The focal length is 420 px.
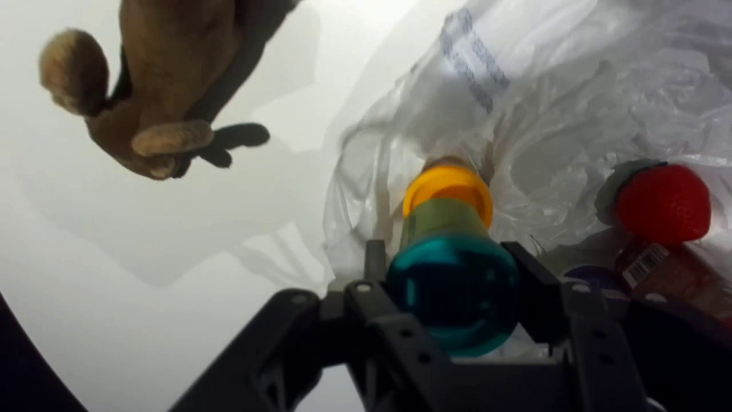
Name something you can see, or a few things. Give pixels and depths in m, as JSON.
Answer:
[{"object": "plastic bag", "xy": [548, 114], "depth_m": 0.250}]

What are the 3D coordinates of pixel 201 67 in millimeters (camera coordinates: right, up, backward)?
(-91, 78, -231)

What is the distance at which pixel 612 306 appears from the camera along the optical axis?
126 millimetres

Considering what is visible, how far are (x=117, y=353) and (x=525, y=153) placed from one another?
0.436 metres

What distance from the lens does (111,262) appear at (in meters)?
0.378

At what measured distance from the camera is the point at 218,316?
1.258 feet

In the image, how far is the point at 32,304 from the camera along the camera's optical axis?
1.387 ft

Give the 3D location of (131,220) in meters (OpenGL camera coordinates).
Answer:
(-0.198, -0.009, -0.353)

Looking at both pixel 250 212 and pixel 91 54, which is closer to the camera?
pixel 91 54

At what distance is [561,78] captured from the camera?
0.786 feet

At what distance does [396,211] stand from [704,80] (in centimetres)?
18.6

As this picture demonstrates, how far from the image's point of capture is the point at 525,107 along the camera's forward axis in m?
0.251

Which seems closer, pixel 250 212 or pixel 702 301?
pixel 702 301

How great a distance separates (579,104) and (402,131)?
11.0 centimetres

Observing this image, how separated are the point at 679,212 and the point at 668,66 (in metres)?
0.081

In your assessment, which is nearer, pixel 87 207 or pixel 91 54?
pixel 91 54

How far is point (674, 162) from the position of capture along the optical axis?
0.828 feet

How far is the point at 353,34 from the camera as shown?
260mm
